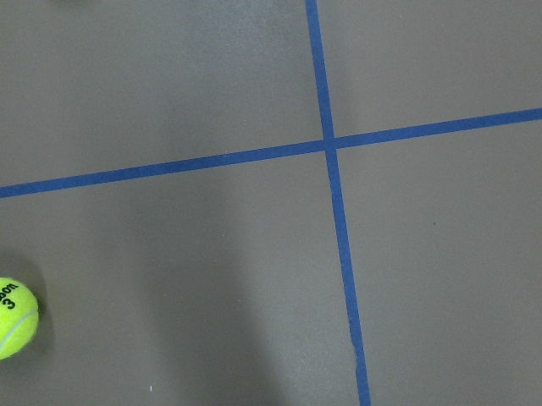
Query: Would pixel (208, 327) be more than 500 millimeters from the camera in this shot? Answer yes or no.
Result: no
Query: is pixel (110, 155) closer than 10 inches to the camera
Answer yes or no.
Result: no
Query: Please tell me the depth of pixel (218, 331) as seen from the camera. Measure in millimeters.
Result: around 359 millimeters
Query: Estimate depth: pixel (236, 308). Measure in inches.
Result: around 14.1 inches
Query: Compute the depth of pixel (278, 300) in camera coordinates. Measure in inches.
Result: around 14.1 inches
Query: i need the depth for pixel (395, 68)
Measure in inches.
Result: around 13.8 inches
